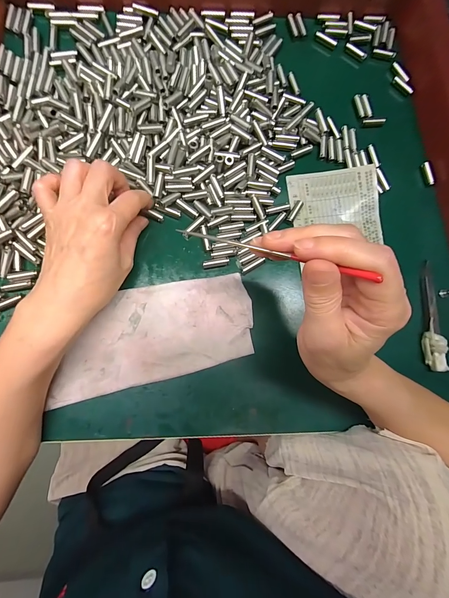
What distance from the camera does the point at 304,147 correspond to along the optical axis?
0.976 ft

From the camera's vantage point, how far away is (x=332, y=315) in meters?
0.156

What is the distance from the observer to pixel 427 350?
0.934ft

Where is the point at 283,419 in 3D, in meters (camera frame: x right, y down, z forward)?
(0.054, 0.112, 0.268)

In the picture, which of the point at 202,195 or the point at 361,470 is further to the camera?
the point at 202,195

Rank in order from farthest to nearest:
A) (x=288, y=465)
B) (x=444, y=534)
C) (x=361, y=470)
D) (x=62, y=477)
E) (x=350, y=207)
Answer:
1. (x=62, y=477)
2. (x=350, y=207)
3. (x=288, y=465)
4. (x=361, y=470)
5. (x=444, y=534)

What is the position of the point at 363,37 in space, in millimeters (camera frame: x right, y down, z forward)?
(148, -279, 320)

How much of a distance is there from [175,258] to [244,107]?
0.530 ft

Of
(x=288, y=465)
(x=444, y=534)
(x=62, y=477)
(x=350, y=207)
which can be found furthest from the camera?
(x=62, y=477)

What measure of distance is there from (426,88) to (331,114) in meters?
0.101

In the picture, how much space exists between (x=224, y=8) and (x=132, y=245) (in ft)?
0.881

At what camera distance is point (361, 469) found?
0.215 meters

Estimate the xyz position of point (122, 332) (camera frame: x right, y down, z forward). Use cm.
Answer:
(-9.3, 3.1, 26.0)

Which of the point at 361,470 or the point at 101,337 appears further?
the point at 101,337

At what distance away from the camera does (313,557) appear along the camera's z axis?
20.0 centimetres

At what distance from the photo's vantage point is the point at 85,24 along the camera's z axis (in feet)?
0.941

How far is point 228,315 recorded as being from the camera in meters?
0.273

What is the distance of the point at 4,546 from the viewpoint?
37.7 cm

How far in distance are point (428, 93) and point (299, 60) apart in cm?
13.5

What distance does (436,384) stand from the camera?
288 millimetres

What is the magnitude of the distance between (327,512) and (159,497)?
0.701 feet

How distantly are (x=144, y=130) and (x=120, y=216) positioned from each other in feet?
0.373
